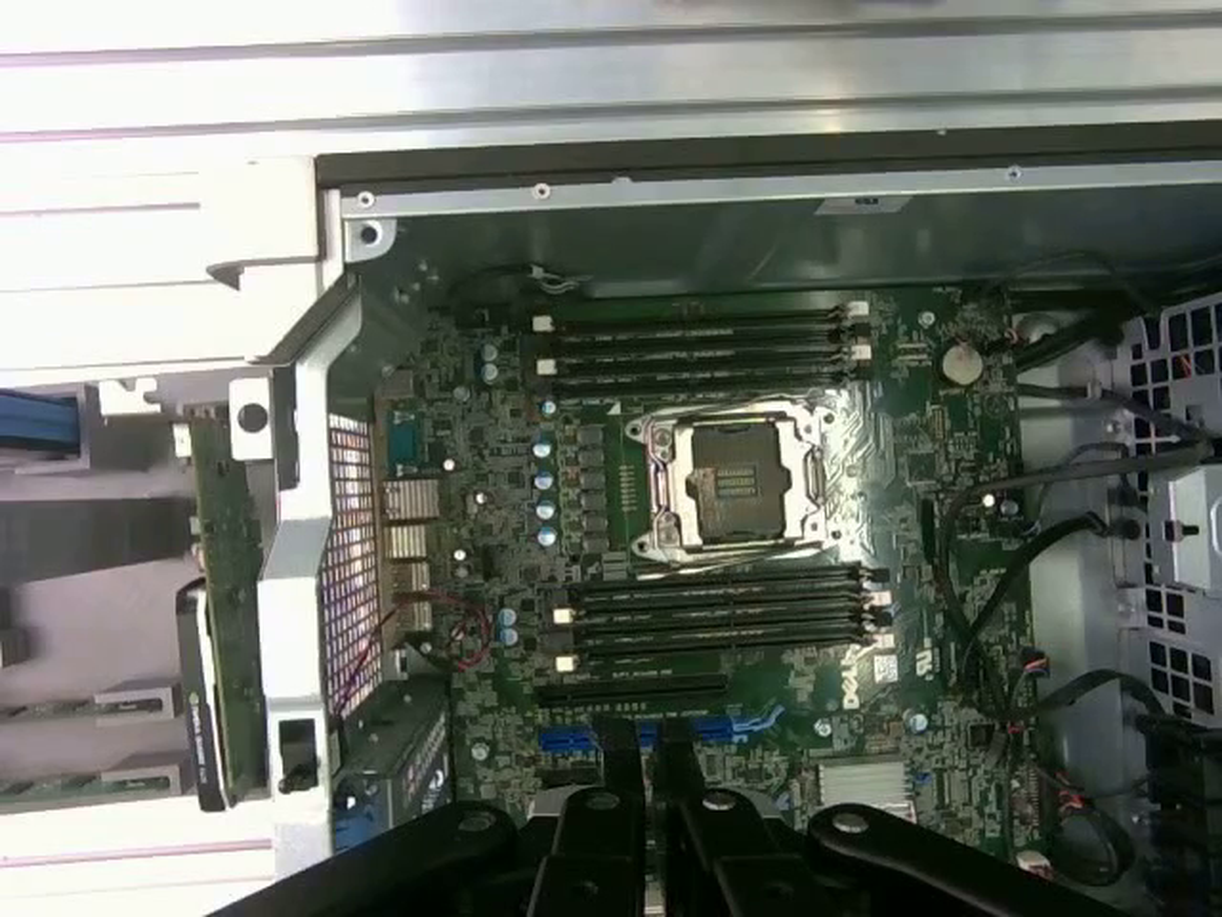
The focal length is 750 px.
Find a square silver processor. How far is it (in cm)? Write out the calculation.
Pixel: (736, 472)
Endpoints: (650, 485), (824, 476)
Size in the image = √((824 − 650)² + (485 − 476)²) = 174 px
Real size ≈ 8.4 cm
Depth = focal length × real size ÷ size in the image = 750 × 8.4 ÷ 174 = 36.2 cm
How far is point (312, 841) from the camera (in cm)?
20.7
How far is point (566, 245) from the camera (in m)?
0.27
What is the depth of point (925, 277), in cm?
35.5
